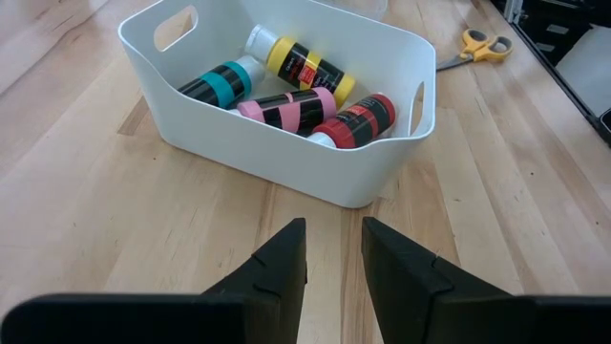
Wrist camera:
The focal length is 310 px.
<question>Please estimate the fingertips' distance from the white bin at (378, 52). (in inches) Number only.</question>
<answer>7.9</answer>
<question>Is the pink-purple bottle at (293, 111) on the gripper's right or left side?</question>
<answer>left</answer>
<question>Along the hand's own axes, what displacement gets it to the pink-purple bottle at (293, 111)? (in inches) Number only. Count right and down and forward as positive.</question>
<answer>(-0.8, -0.8, 5.3)</answer>
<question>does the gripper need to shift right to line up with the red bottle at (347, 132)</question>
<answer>Yes.</answer>
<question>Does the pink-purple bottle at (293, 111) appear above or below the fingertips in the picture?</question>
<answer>Above.</answer>
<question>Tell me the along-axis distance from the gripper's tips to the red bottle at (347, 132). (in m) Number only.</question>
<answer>0.123</answer>
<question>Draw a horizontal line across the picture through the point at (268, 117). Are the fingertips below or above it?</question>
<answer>Below.</answer>
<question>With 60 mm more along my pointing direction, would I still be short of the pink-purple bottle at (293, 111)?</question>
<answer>Yes.</answer>
